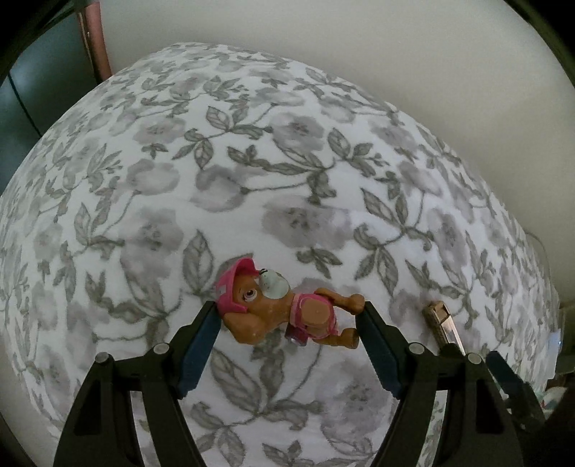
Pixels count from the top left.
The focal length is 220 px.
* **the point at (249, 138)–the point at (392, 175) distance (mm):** 162
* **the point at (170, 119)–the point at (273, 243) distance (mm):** 212
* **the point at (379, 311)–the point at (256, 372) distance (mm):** 106
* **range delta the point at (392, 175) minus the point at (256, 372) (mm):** 80
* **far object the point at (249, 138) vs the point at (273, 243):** point at (249, 138)
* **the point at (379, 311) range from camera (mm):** 163
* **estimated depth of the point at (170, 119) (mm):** 216
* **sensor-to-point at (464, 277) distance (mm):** 185
